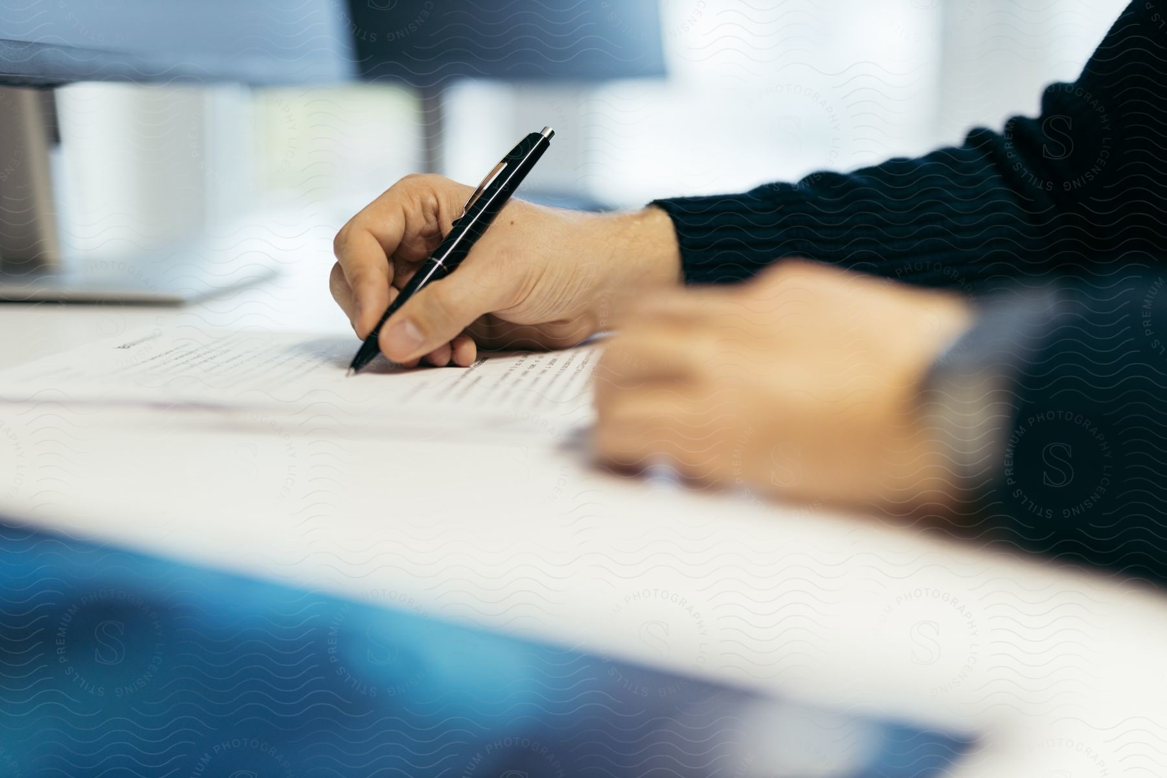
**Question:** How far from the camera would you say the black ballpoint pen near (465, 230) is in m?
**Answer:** 0.443 metres

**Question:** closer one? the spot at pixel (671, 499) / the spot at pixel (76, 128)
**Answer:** The spot at pixel (671, 499)

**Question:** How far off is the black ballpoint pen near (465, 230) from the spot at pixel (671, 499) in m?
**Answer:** 0.142 metres

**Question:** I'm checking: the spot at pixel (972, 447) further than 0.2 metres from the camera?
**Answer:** Yes

